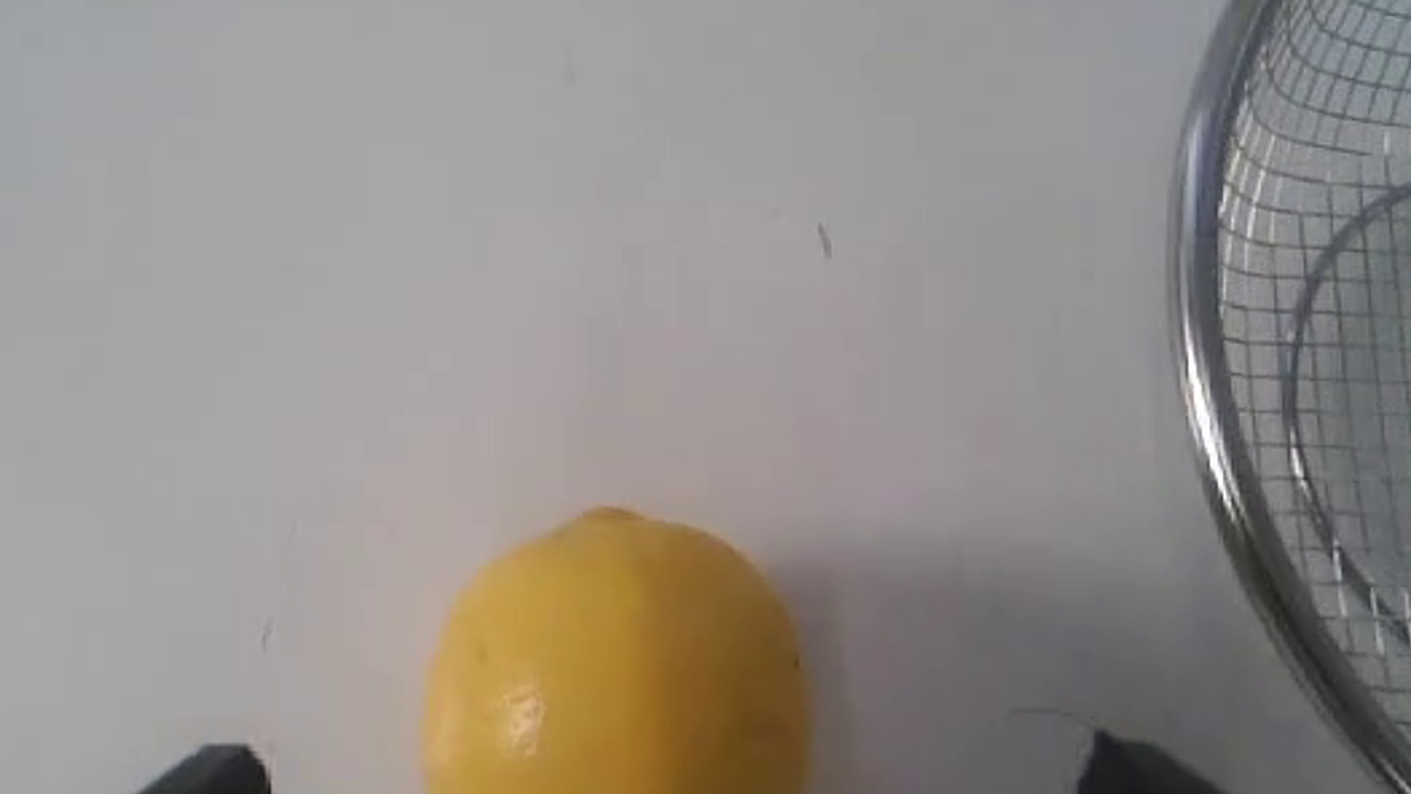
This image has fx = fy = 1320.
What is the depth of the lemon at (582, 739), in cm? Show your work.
Physical size ≈ 5.6 cm
Edge pixels: (424, 720), (805, 768)
Size in pixels = √((805 - 424)² + (768 - 720)²) = 384 px
Depth = focal length · physical size / size in pixels = 1320 · 5.6 / 384 = 19.2 cm
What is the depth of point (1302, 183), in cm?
26.3
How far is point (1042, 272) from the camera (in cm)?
25.6
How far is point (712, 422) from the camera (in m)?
0.240
